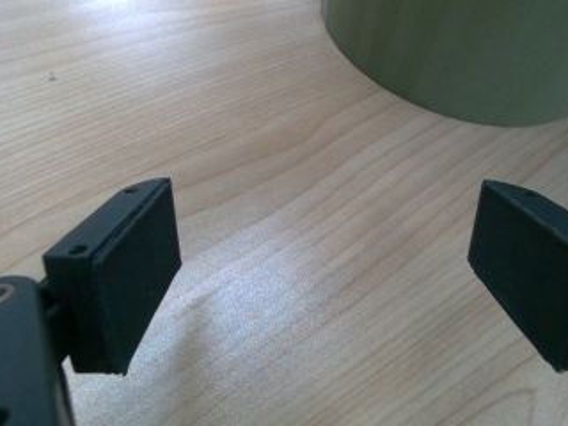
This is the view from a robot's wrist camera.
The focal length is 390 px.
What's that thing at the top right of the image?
It's the lower part of a dull green object with a smooth curved side, cut off by the frame.
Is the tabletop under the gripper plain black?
No, it's a light wood-grain surface.
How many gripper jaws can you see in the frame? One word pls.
Two
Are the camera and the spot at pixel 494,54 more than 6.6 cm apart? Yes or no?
Yes.
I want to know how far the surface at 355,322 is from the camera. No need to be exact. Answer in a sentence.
From the look of it, the surface at 355,322 is 13 cm from the camera.
